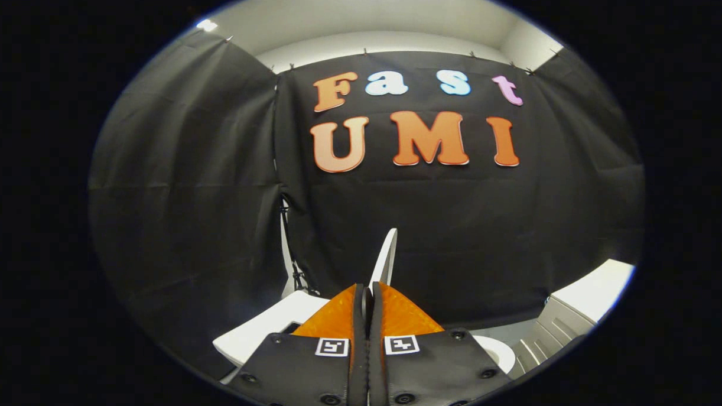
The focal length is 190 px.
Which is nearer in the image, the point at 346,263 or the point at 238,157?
the point at 238,157

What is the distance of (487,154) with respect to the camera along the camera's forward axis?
82.3 centimetres

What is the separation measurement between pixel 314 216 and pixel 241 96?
3.163ft

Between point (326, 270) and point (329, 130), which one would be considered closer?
point (329, 130)

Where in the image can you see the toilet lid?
(387, 256)

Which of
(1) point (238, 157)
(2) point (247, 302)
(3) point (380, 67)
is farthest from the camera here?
(3) point (380, 67)

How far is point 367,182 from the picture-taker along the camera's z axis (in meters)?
0.99

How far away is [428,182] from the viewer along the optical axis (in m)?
0.91

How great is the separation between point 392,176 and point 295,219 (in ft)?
2.14

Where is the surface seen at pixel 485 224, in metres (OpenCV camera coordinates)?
(0.648, 0.127, 0.853)

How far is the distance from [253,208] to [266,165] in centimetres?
31.9

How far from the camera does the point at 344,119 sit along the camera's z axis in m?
1.00

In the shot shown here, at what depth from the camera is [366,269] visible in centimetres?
106.3

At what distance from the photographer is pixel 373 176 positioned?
0.98 metres

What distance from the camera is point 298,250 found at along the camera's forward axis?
1.15m

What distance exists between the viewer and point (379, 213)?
3.261ft

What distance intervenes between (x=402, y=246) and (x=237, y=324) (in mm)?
959

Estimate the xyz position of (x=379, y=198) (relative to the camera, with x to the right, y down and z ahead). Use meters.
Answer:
(0.092, -0.028, 0.985)
